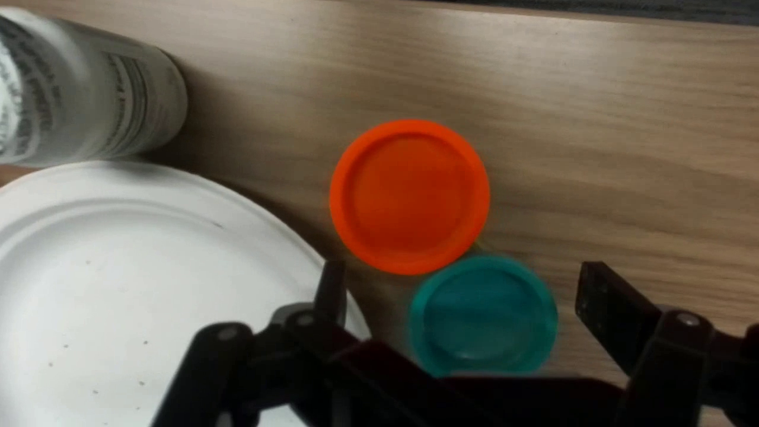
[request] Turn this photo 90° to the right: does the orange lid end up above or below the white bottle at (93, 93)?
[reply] below
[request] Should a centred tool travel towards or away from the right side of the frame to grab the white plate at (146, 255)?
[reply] away from
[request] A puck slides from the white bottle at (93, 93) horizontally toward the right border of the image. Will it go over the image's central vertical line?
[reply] yes
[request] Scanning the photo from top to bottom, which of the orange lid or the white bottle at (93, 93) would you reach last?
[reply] the orange lid
